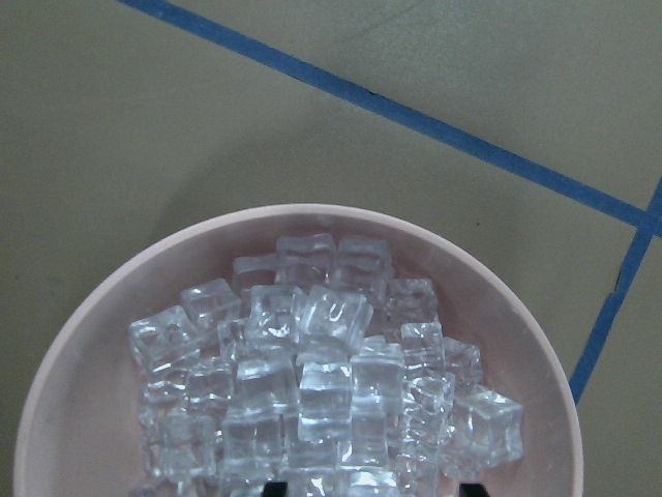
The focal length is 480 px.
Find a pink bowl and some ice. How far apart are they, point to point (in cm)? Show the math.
Pink bowl: pixel (79, 432), depth ≈ 19.2 cm
Ice: pixel (325, 388), depth ≈ 19.9 cm
Gap across the image ≈ 10.0 cm
Depth gap = 19.9 − 19.2 = 0.7 cm
Total distance = √(gap across the image² + depth gap²) = √(10.0² + 0.7²) = 10.0 cm
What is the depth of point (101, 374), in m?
0.200
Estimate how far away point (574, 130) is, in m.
0.264
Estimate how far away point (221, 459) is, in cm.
21.2
